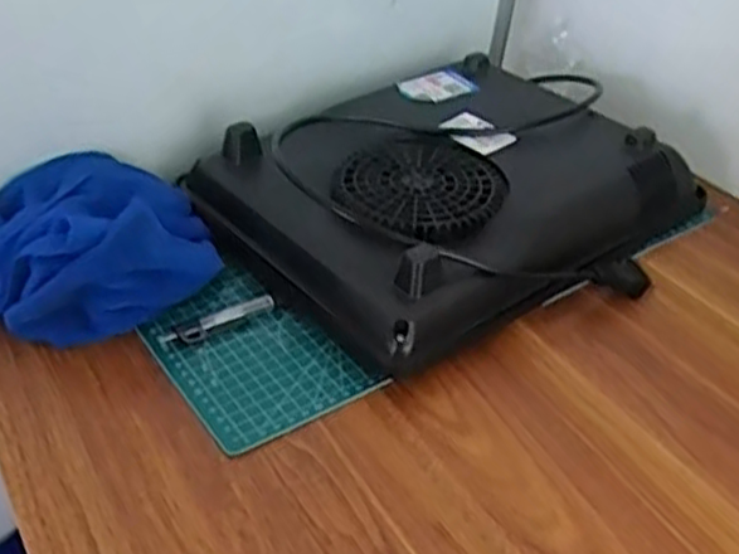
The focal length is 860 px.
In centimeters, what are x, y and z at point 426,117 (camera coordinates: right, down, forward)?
(4.8, -13.4, 72.6)

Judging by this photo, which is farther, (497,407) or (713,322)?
(713,322)

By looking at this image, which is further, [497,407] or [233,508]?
[497,407]

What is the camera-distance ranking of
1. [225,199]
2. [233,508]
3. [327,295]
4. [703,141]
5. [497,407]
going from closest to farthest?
[233,508], [497,407], [327,295], [225,199], [703,141]

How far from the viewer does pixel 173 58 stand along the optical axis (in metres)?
0.674

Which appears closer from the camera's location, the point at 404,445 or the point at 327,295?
the point at 404,445

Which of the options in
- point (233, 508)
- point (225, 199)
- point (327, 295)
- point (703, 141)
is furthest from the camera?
point (703, 141)

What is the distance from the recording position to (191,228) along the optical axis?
0.636 m

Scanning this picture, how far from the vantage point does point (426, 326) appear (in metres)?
0.547

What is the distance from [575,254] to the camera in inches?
24.36

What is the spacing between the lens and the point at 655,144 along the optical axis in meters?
0.690

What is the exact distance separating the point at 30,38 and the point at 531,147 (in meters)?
0.383

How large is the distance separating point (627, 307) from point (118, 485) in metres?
0.364

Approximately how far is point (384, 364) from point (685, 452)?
18.5 centimetres

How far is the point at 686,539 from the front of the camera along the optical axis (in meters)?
0.462

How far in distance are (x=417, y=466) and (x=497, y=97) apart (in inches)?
15.65

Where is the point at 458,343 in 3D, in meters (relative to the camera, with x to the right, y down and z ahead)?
(0.059, 0.044, 0.571)

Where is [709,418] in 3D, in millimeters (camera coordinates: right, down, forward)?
(209, 87, 535)

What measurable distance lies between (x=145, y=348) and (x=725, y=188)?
0.506m

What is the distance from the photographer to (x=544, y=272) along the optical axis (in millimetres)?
601

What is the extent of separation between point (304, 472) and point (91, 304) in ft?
0.637

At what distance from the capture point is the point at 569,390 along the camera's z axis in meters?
0.550

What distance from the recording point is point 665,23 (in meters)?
0.885
